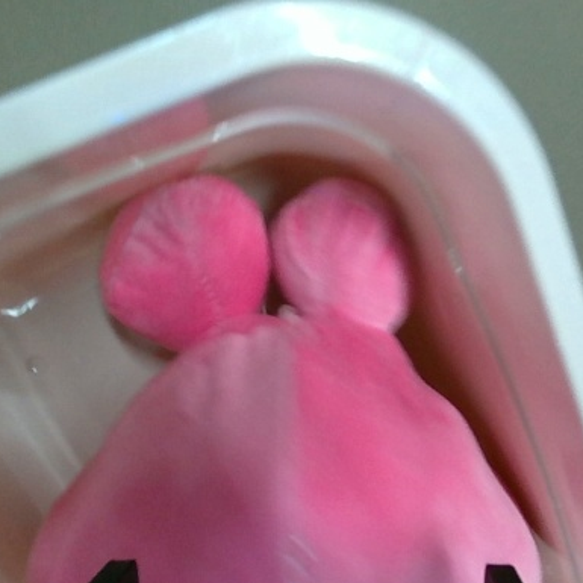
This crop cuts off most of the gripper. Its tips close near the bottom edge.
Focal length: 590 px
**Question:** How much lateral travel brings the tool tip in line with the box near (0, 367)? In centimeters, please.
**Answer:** Probably 13.9 cm to the left.

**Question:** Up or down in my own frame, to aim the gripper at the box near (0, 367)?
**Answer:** You'd move up.

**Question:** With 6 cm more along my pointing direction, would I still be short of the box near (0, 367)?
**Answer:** yes

